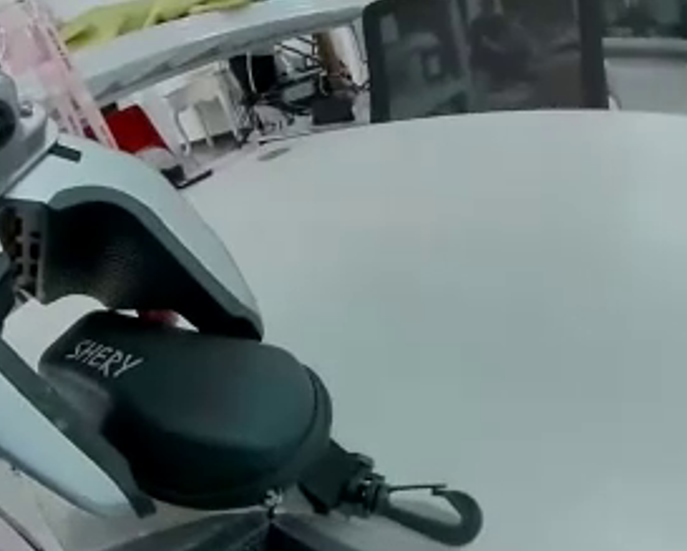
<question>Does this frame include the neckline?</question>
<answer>No</answer>
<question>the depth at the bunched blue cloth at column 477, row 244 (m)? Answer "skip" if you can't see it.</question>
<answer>skip</answer>
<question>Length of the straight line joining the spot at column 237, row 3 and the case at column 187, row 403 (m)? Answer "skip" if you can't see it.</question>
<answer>Around 0.857 m</answer>
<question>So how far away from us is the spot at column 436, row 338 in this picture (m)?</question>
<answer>Around 0.195 m</answer>
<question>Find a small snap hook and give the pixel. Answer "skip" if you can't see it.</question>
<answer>column 424, row 509</answer>
